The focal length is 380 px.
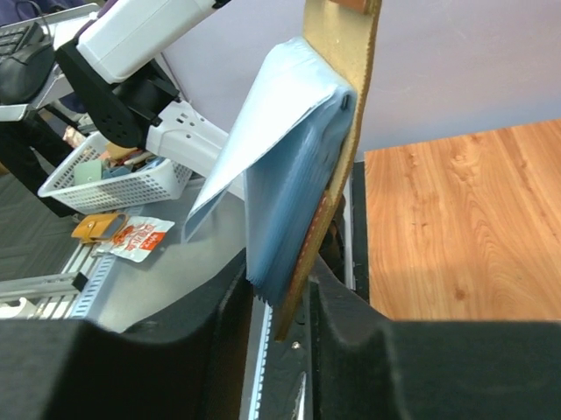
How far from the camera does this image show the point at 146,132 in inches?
17.24

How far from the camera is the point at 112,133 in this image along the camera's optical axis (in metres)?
0.442

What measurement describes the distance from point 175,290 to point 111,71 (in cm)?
37.6

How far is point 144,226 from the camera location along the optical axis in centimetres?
78.0

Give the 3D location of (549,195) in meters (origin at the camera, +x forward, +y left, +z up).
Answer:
(0.535, -0.395, 0.021)

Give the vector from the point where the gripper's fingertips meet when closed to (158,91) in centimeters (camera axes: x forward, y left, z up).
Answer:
(28.9, 14.0, 15.6)

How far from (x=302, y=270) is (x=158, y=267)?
634 mm

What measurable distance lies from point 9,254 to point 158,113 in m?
2.663

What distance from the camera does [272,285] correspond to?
109 millimetres

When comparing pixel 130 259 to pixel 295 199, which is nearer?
pixel 295 199

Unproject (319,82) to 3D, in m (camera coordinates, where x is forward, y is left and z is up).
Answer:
(0.094, -0.010, 0.032)

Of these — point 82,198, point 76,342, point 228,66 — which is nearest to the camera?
point 76,342

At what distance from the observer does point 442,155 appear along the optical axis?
671 mm

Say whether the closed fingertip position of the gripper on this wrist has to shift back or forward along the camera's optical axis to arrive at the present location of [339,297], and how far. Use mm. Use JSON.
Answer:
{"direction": "back", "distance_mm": 56}

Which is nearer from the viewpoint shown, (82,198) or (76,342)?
(76,342)

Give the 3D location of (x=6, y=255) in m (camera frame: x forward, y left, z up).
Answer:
(2.507, 1.783, -0.294)

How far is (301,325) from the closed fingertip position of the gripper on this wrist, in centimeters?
38.9

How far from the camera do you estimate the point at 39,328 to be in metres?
0.035

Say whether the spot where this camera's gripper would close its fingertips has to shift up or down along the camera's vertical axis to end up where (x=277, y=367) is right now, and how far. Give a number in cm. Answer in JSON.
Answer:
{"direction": "down", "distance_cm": 18.1}

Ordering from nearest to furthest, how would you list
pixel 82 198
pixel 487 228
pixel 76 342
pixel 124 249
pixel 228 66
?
pixel 76 342
pixel 487 228
pixel 228 66
pixel 124 249
pixel 82 198

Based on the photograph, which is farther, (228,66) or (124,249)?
(124,249)

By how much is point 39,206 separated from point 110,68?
2993mm

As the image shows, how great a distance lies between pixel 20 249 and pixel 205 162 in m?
2.610

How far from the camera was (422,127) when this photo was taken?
0.728 metres

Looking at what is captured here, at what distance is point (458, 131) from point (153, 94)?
22.55 inches

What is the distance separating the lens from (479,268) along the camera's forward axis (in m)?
0.490

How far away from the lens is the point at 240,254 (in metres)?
0.133
